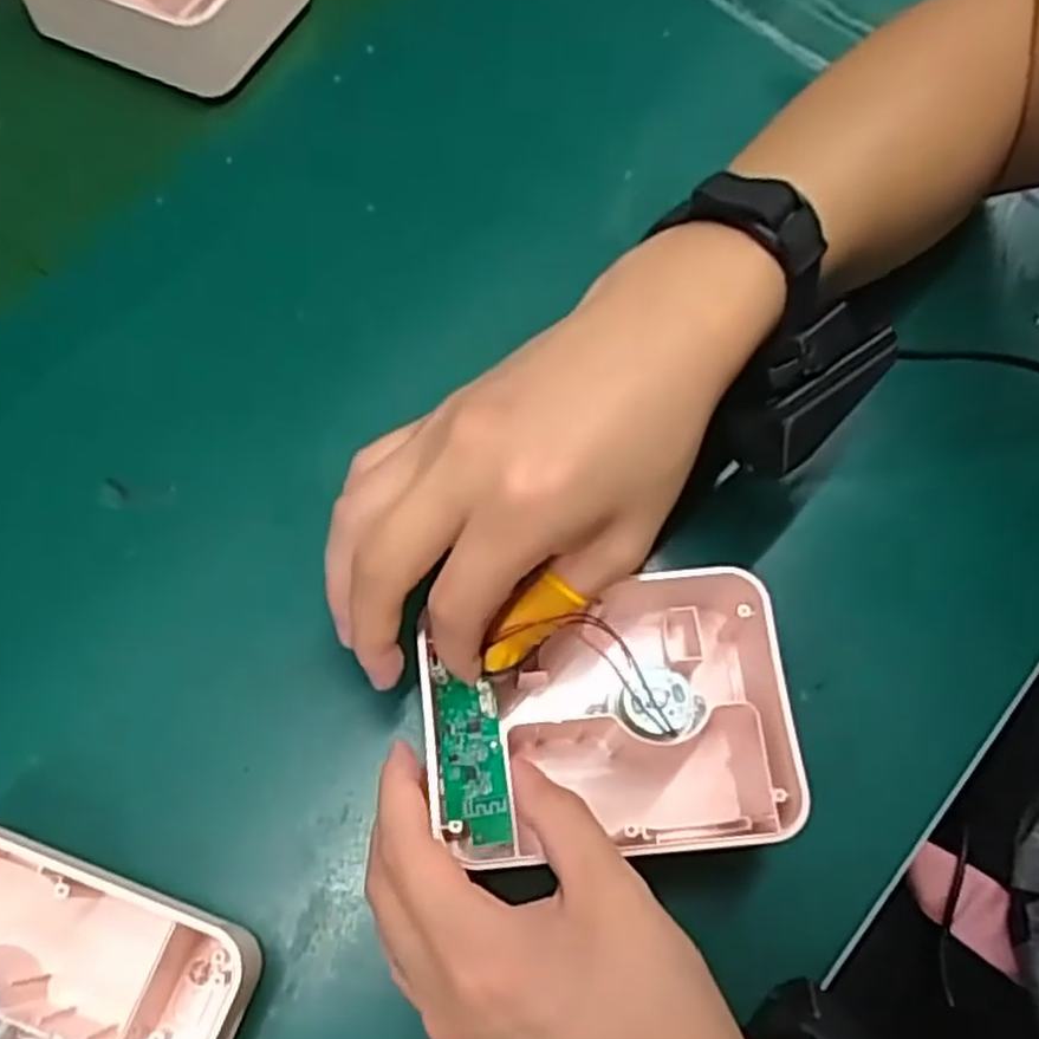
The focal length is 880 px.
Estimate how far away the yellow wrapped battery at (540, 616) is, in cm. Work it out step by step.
Endpoints: (482, 672), (578, 593)
True span ~ 4.2 cm
Span in the image = sqrt((578 - 482)**2 + (672 - 593)**2) = 124 px
Depth = focal length * true span / span in the image = 880 * 4.2 / 124 = 29.8 cm
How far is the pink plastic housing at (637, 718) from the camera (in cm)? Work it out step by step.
Endpoints: (424, 741), (791, 706)
True span ~ 13.6 cm
Span in the image = sqrt((791 - 424)**2 + (741 - 706)**2) = 369 px
Depth = focal length * true span / span in the image = 880 * 13.6 / 369 = 32.4 cm
